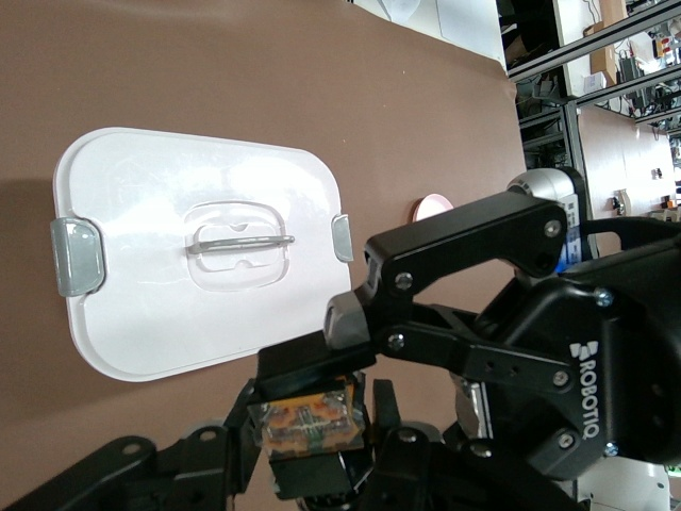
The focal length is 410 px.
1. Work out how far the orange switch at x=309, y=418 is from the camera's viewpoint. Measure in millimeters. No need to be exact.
122 millimeters
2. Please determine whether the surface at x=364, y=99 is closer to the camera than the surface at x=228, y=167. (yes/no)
no
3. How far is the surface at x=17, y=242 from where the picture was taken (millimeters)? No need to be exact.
442 millimeters
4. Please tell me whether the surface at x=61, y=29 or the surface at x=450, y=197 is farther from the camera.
the surface at x=450, y=197
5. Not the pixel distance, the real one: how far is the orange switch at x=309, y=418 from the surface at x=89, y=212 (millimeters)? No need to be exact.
329 millimeters
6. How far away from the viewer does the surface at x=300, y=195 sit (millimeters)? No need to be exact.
522 millimeters
